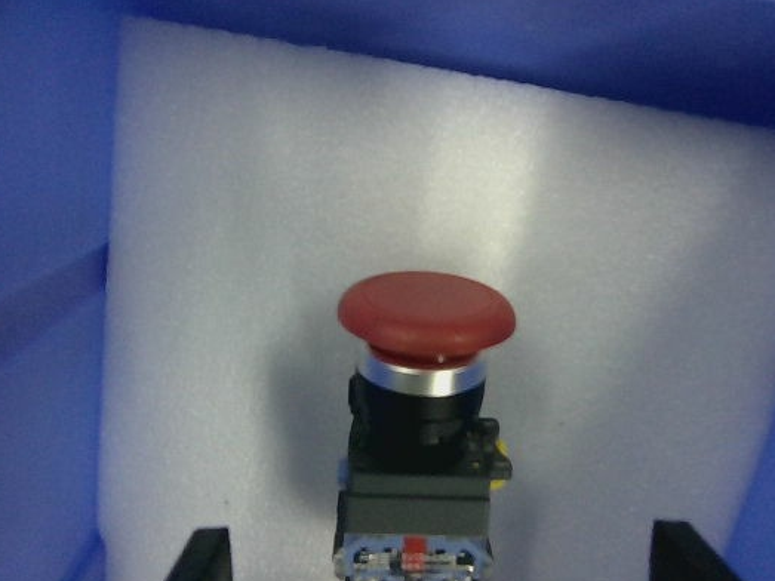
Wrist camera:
The red button at <421, 320> lies roughly 5.3 centimeters from the fingertips.
